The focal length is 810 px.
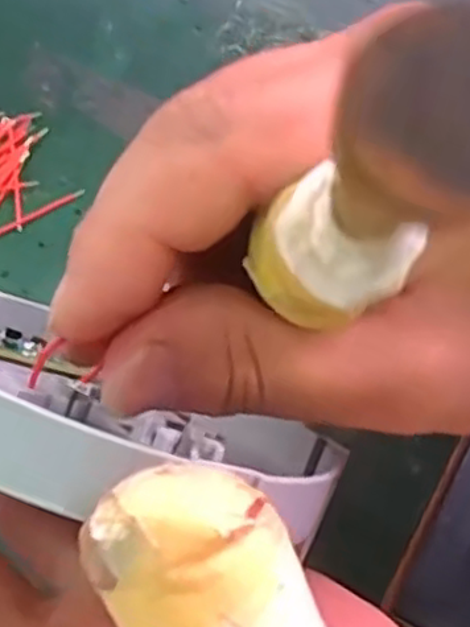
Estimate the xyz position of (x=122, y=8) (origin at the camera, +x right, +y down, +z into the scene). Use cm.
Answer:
(-5.0, -13.5, 35.1)

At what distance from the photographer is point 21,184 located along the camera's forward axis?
0.321 meters

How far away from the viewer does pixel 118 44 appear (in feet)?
1.128

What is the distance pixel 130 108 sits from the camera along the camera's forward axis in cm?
33.2

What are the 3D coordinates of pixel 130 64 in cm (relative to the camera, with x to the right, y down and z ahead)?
(-4.4, -10.6, 34.0)

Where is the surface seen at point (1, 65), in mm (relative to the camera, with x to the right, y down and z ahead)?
(-99, -107, 343)

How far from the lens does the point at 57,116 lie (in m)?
0.333

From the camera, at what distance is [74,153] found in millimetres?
326

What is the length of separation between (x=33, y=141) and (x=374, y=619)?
8.98 inches

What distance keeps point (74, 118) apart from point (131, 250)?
21.9cm

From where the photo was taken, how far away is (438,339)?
141 millimetres

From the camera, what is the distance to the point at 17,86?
1.113ft

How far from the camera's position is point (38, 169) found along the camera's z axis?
1.061 ft

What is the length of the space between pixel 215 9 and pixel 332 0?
0.166 ft

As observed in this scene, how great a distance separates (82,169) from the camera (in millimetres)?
323
